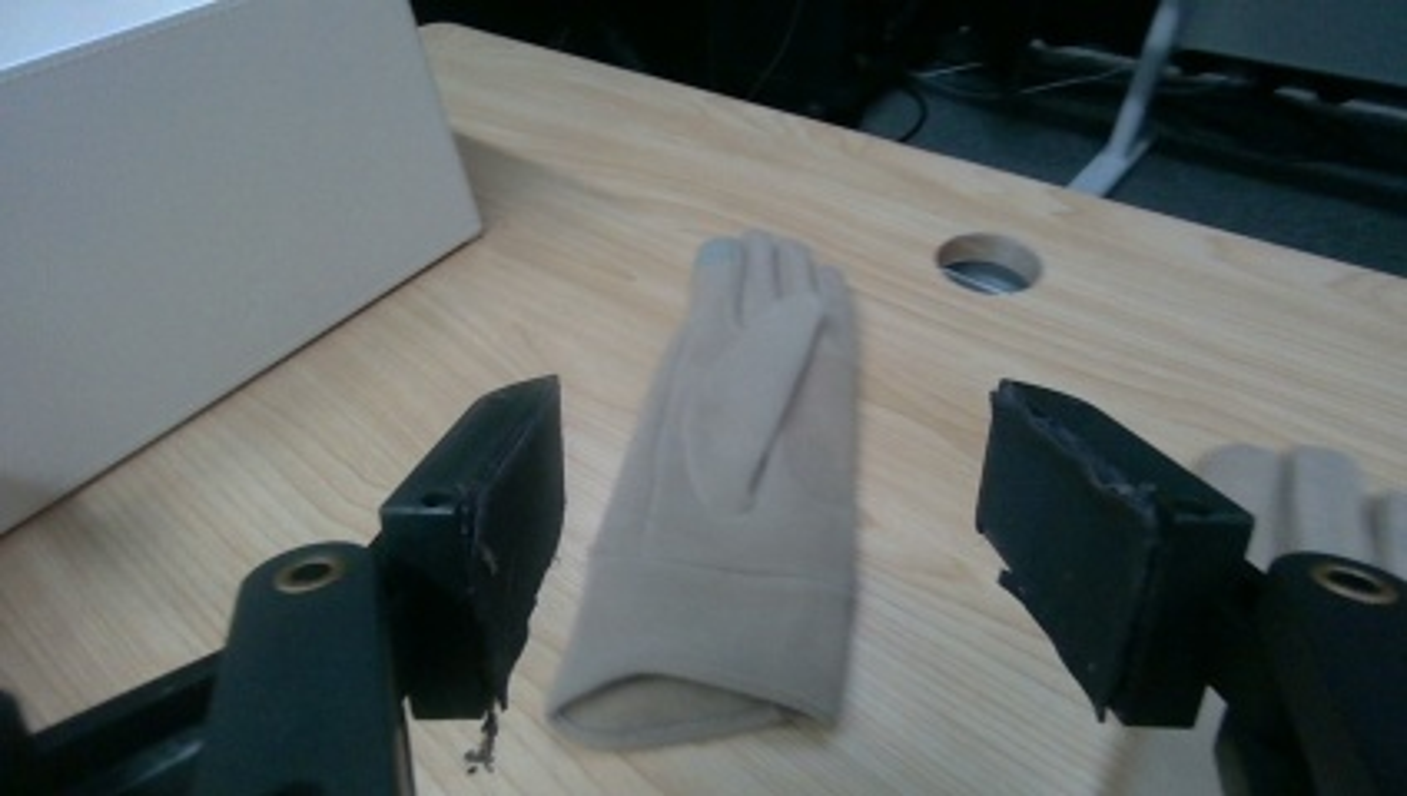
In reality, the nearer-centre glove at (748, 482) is 4 inches wide.
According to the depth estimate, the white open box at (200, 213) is 11 inches from the camera.
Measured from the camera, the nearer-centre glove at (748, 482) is 11 inches away.
